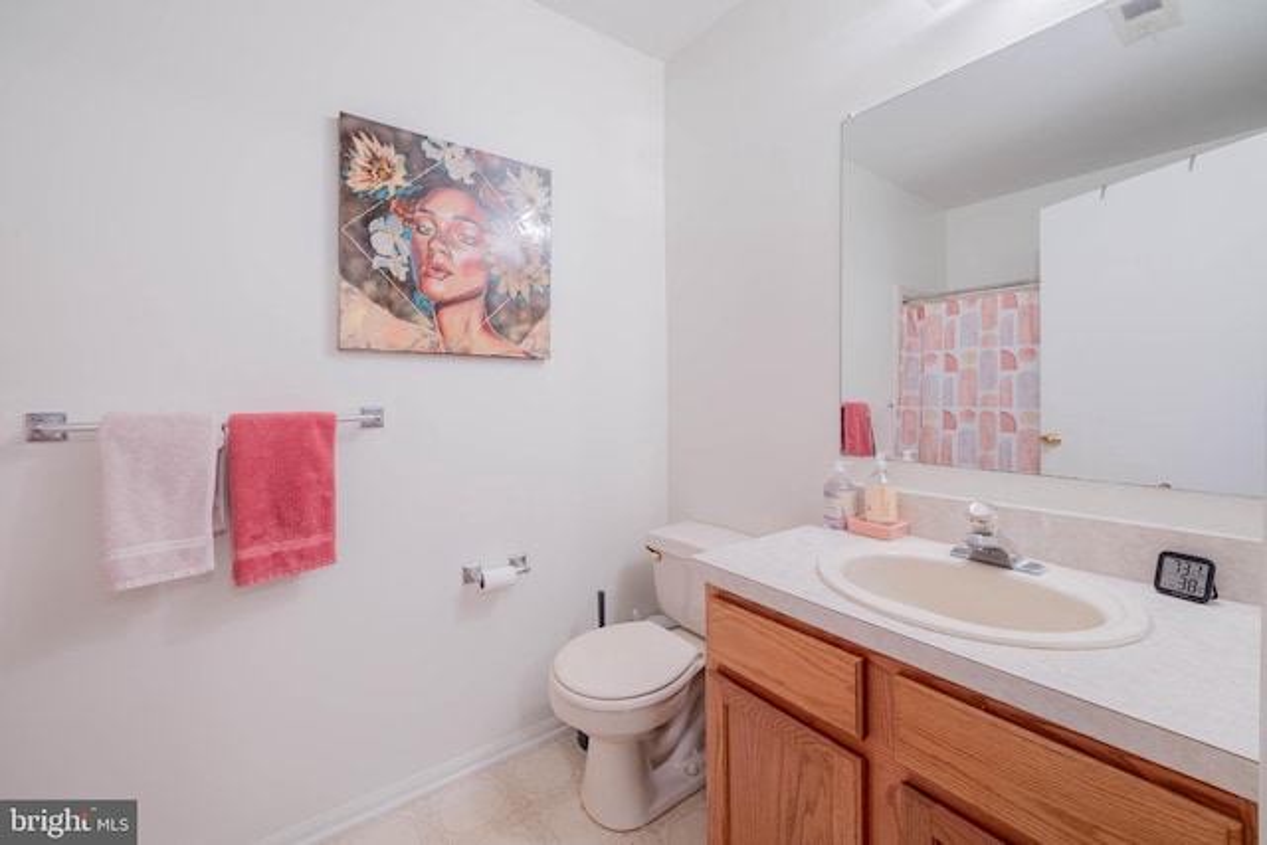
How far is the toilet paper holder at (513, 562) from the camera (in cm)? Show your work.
Edges: (462, 577), (528, 563)
Physical size ≈ 21.9 cm
Apparent size = √((528 − 462)² + (577 − 563)²) = 67 px
Focal length ≈ 510 px
Distance from the camera = focal length × physical size ÷ apparent size = 510 × 21.9 ÷ 67 = 166.7 cm
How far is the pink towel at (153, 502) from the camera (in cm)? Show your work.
Edges: (161, 414), (161, 583)
Physical size ≈ 37.8 cm
Apparent size = 583 − 414 = 169 px
Distance from the camera = focal length × physical size ÷ apparent size = 510 × 37.8 ÷ 169 = 114.1 cm
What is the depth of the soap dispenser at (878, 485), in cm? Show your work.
Edges: (880, 454), (880, 523)
Physical size ≈ 17.9 cm
Apparent size = 523 − 454 = 69 px
Distance from the camera = focal length × physical size ÷ apparent size = 510 × 17.9 ÷ 69 = 132.3 cm
